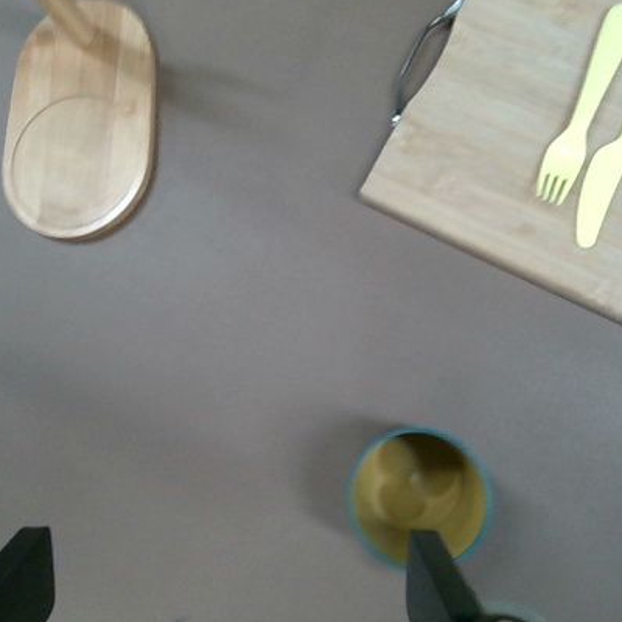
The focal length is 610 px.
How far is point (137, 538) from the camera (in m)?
0.474
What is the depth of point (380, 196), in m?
0.454
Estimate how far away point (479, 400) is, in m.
0.438
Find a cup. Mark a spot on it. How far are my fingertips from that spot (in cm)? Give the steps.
Where the fingertips would meet: pixel (229, 564), depth ≈ 16.4 cm
Cup: pixel (415, 478), depth ≈ 43.4 cm
Forward = object depth - fingertip depth = 43.4 - 16.4 = 27.0 cm
Right of the fingertips ≈ 11.7 cm
Down from the fingertips ≈ 4.0 cm
Distance = sqrt(forward^2 + right^2 + down^2) = sqrt(27.0^2 + 11.7^2 + 4.0^2) = 29.7 cm
